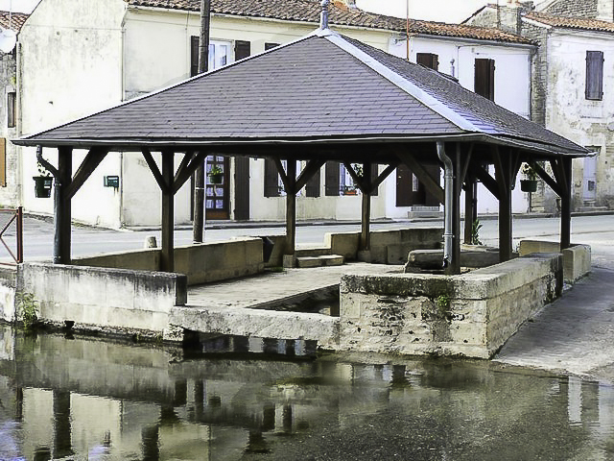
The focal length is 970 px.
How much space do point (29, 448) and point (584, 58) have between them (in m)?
31.5

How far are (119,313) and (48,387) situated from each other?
7.95 ft

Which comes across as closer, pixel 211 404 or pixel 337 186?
pixel 211 404

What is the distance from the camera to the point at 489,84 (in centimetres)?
3328

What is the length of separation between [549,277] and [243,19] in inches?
720

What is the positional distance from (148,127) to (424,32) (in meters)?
21.4

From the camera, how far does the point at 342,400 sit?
26.3 feet

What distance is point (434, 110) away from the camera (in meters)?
10.5

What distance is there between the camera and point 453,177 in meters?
10.2

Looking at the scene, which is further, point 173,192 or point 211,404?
point 173,192

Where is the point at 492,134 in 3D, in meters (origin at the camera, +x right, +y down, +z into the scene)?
(1.95, -1.00, 10.16)

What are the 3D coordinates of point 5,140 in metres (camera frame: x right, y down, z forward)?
(-9.64, -2.86, 30.92)

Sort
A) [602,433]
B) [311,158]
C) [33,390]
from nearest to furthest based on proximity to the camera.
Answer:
[602,433] → [33,390] → [311,158]

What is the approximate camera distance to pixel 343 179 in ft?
101

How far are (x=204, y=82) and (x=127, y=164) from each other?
544 inches

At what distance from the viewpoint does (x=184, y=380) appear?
8.87 metres

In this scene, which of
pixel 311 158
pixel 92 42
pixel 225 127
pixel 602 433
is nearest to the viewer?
pixel 602 433

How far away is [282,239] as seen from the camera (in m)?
17.0

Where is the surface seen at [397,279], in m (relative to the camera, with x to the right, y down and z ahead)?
(0.89, 0.48, 9.55)

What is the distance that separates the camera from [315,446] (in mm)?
6664

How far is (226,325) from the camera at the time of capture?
10188mm

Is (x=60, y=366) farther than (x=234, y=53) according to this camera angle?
No

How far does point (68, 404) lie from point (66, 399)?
0.23m
